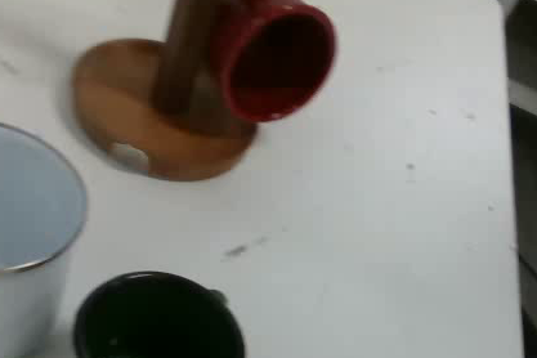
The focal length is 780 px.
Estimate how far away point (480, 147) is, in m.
0.781
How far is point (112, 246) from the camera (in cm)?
53.9
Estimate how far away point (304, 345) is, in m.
0.546
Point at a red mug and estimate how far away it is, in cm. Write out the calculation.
Pixel: (273, 41)
Edges: (210, 53), (334, 53)
Apparent span = 334 - 210 = 124 px
True span ≈ 9.4 cm
Distance from the camera = focal length * true span / apparent span = 780 * 9.4 / 124 = 59.1 cm
